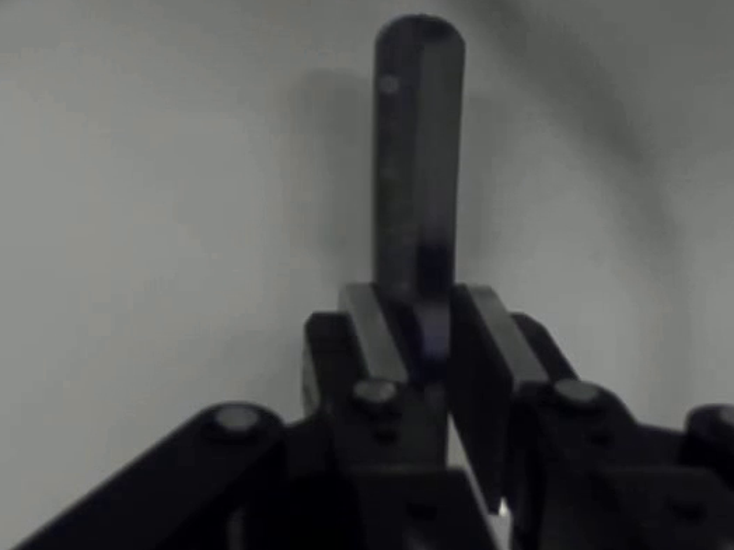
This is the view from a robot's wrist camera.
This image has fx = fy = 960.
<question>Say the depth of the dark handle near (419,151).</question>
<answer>16.9 cm.</answer>
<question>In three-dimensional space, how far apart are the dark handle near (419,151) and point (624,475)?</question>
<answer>7.6 cm.</answer>
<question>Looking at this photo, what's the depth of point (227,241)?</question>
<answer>18.6 cm.</answer>
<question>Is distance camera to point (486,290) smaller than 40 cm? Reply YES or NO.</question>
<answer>YES.</answer>
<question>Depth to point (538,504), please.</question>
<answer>12.9 cm.</answer>
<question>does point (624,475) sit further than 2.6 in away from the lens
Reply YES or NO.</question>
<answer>YES.</answer>
